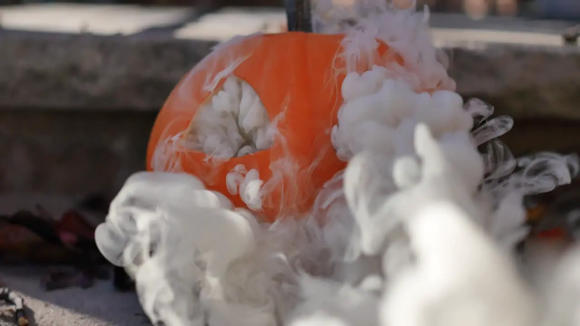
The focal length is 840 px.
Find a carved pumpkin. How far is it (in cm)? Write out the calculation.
Location: (286, 105)
Opposite edges: (149, 169), (393, 51)
Size in the image = √((393 - 149)² + (169 - 51)²) = 271 px
True size ≈ 25.0 cm
Depth = focal length · true size / size in the image = 840 · 25.0 / 271 = 77.5 cm
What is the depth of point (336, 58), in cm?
77.3
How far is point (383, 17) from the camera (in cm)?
81.9
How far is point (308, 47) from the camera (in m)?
0.792
